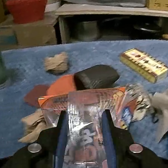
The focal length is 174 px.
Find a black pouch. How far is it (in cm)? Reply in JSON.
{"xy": [96, 77], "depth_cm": 29.7}
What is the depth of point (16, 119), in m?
0.285
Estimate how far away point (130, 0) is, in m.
0.825
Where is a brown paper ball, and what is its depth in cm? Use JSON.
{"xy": [56, 63], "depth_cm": 38.6}
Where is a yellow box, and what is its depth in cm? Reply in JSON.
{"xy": [143, 64], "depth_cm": 38.5}
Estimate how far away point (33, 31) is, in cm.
74.2
